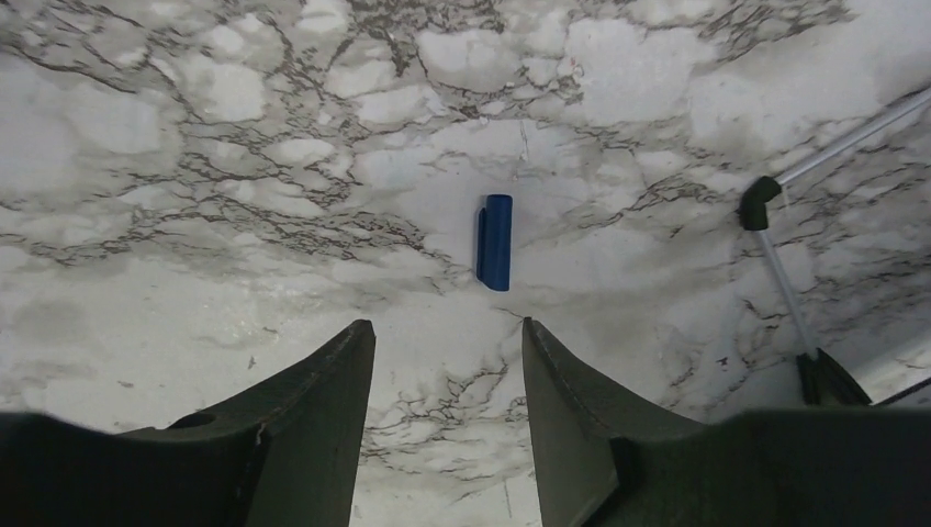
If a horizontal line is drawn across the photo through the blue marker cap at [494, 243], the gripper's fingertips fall below it.
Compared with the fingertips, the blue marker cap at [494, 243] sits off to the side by 18 mm right.
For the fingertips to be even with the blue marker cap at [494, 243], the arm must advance 57 mm.
